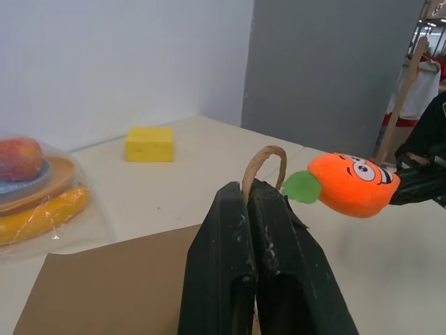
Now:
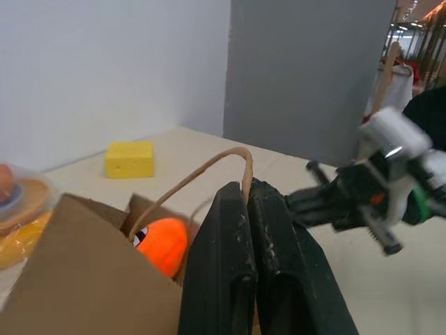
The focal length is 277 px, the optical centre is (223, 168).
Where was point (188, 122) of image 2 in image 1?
[207, 111]
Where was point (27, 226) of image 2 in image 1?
[55, 199]
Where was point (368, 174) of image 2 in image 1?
moved
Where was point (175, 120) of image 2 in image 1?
[194, 108]
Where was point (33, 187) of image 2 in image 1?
[60, 164]
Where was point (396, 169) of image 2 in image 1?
moved
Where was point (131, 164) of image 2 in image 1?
[151, 148]
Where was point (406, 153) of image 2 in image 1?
moved
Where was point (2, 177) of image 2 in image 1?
[33, 153]
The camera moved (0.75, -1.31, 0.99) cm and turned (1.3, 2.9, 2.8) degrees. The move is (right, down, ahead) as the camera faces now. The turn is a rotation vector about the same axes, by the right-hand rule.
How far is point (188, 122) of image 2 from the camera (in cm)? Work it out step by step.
In image 1: (207, 111)
Lens distortion: small
With the camera's turn undone = (207, 111) rotated by (-1.3, -2.9, -2.8) degrees = (190, 118)
Parallax in y = 118 - 122 = -4 px, too small to triangulate
Depth by eye ≈ 94.2 cm
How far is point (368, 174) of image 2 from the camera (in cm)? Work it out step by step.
In image 1: it moved, so can't triangulate
Depth by eye ≈ 22.1 cm
